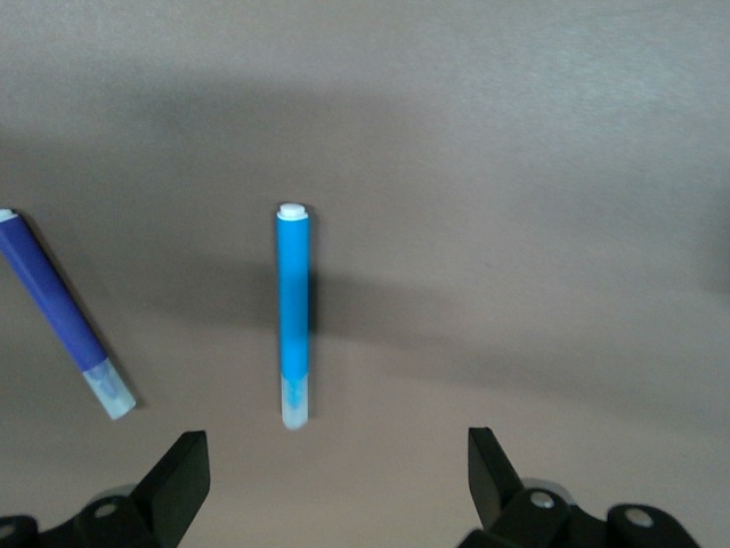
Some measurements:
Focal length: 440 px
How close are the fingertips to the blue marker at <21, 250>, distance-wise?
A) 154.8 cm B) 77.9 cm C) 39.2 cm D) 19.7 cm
D) 19.7 cm
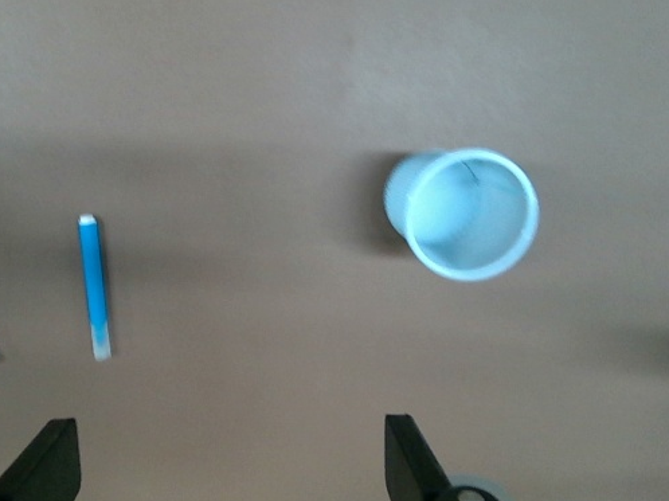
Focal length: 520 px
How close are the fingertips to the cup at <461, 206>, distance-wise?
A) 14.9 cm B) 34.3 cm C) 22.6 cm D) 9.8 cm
B) 34.3 cm
